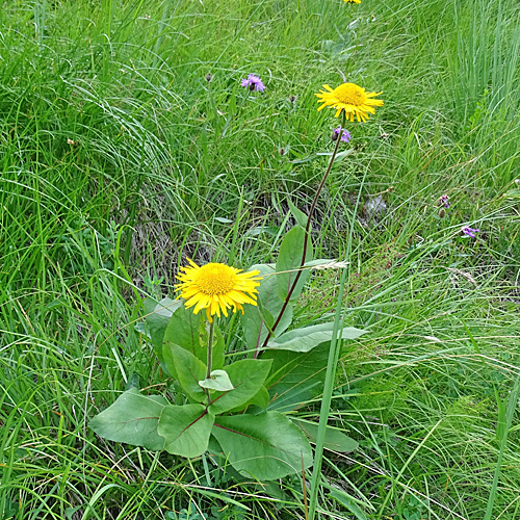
The camera sees the surface at (262, 275) at a depth of 27.9 inches.
The Euclidean distance from the flower center seen at (214, 279) to the green stem seen at (306, 235) measures 5.6 inches.
Measured from the camera, the flower center seen at (214, 279) is 22.1 inches away.
Comparing the green stem seen at (306, 235) with the flower disc seen at (217, 288), the nearer to the camera is the flower disc.
